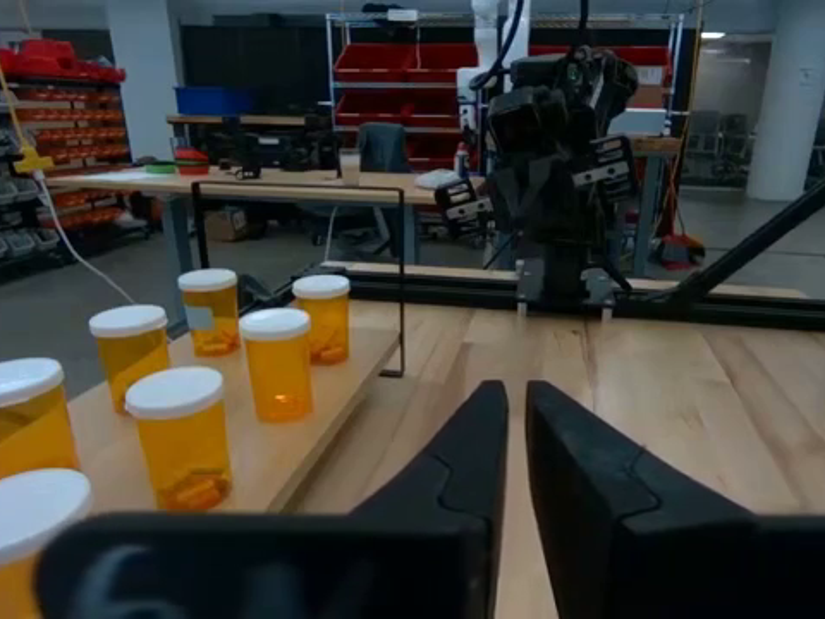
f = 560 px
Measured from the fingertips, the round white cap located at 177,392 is 227mm away.
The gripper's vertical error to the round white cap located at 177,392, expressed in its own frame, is 74mm down.
